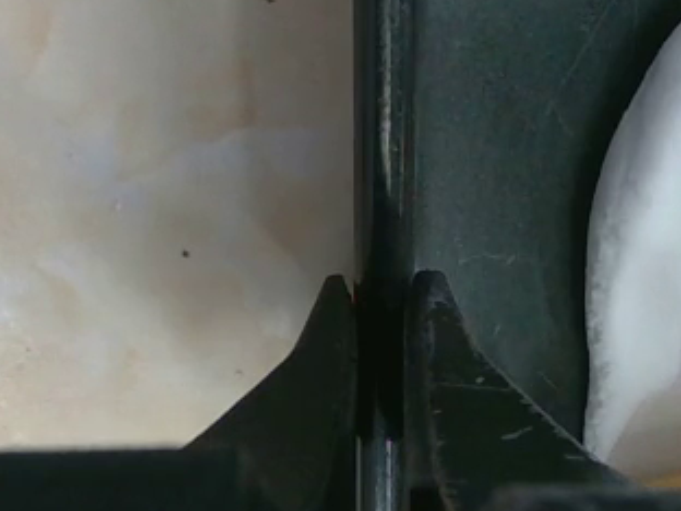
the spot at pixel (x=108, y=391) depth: 0.154 meters
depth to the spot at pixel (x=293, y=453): 0.086 meters
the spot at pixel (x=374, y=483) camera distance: 0.149 meters
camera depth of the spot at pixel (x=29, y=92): 0.128 meters
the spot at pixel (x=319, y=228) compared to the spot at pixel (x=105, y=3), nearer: The spot at pixel (x=105, y=3)
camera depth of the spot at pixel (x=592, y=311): 0.165 meters
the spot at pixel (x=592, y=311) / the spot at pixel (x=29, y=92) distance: 0.099 meters
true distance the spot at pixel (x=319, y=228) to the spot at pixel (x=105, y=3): 0.048 meters
